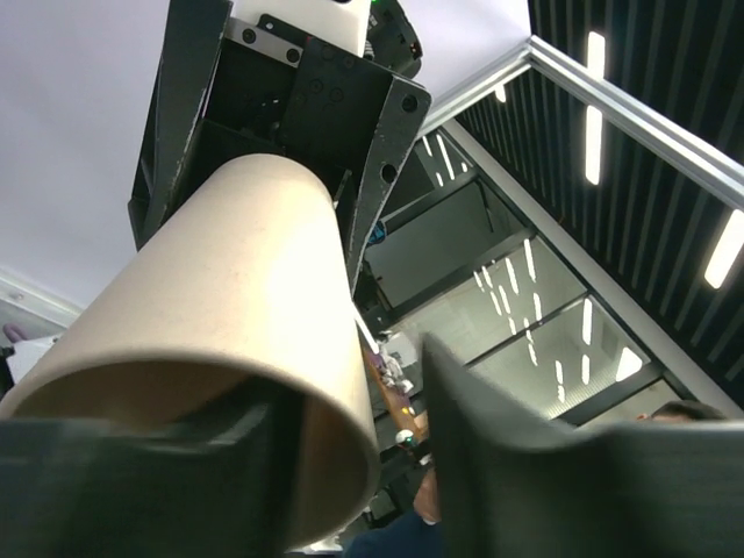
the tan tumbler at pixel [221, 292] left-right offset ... 0.027 meters left
